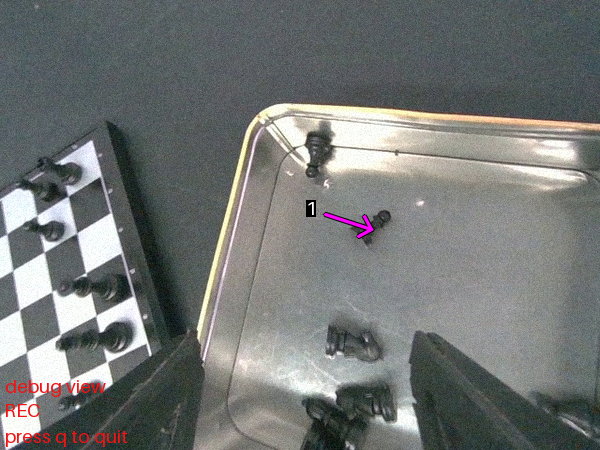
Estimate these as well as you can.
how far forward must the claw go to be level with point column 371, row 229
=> Looks like 11.8 cm.
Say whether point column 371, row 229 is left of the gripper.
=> nope
